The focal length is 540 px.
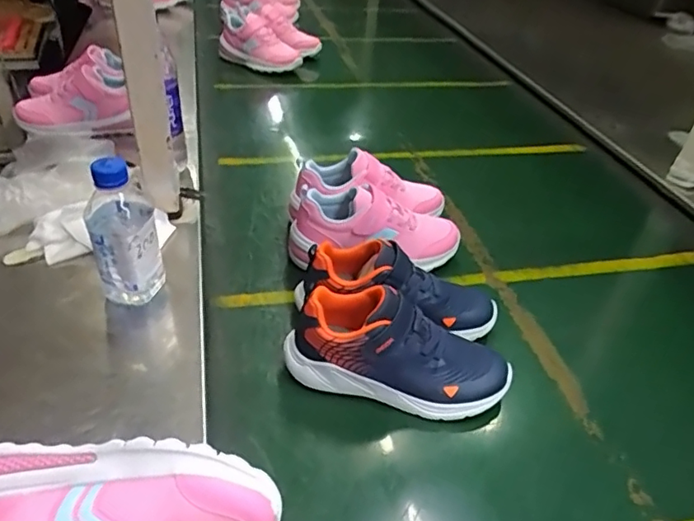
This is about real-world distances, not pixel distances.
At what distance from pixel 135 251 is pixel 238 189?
34.5cm

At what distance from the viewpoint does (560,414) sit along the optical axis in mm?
559

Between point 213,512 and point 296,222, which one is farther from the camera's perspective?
point 296,222

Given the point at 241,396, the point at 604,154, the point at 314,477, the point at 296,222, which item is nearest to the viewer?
the point at 314,477

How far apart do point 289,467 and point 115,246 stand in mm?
277

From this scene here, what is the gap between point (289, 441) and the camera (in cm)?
51.2

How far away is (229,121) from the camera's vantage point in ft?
3.88

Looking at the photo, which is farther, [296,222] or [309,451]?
[296,222]

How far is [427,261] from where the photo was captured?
0.71 metres

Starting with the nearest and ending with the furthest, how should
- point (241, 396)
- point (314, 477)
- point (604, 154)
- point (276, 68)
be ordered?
point (314, 477)
point (241, 396)
point (604, 154)
point (276, 68)

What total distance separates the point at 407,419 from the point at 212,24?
1.27 m

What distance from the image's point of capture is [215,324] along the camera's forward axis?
0.62m

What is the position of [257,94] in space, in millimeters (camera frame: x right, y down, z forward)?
(-207, -384, 1258)

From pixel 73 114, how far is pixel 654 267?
3.012 feet

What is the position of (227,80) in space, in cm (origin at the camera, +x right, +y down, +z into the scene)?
(-27.6, -41.7, 126.1)

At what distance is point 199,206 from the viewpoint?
2.561ft

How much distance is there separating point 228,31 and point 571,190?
0.85m

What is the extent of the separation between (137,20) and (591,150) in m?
0.78

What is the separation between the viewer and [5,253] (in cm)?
67.1

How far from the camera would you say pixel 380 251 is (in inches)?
24.27

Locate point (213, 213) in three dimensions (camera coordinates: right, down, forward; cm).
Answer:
(-19.6, -7.0, 80.1)

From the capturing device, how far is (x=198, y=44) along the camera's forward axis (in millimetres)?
1388

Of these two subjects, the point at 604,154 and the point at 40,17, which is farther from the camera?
the point at 40,17
